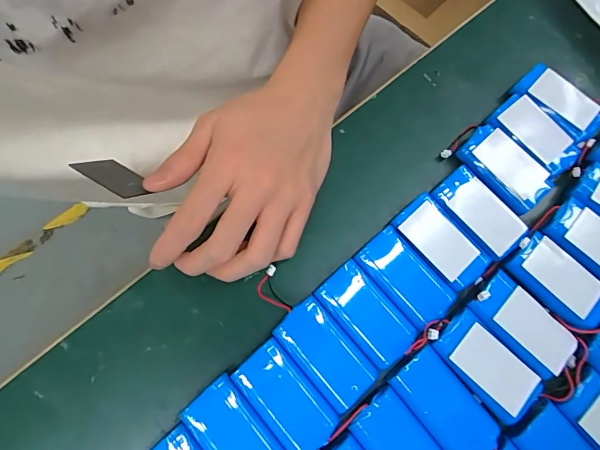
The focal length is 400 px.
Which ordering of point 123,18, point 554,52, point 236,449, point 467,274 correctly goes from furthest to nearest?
point 554,52
point 467,274
point 236,449
point 123,18

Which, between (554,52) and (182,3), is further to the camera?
(554,52)

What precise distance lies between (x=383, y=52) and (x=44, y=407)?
18.59 inches

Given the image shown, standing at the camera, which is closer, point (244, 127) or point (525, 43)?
point (244, 127)

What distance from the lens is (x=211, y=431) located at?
0.844 feet

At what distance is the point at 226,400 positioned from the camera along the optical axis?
26.1 cm

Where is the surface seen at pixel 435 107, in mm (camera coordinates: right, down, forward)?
(112, -97, 324)

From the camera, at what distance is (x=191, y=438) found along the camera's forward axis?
0.841ft

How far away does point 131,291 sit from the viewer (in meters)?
0.29

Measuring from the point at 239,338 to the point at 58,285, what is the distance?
87.2 centimetres

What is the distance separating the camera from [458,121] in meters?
0.32

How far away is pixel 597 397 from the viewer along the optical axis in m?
0.26

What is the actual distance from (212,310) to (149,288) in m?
0.05

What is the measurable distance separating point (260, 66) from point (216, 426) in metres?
0.28

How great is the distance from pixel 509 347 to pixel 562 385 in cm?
3.8

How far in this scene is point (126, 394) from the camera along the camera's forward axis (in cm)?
27.4

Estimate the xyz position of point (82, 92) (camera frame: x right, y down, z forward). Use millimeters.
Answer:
(-149, -91, 272)

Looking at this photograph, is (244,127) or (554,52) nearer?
(244,127)

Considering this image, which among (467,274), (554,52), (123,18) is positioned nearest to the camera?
(123,18)

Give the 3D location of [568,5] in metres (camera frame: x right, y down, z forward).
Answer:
(0.239, -0.196, 0.339)

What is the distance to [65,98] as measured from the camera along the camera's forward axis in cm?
26.8

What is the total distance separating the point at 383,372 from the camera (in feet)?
0.87

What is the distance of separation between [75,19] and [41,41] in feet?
0.07
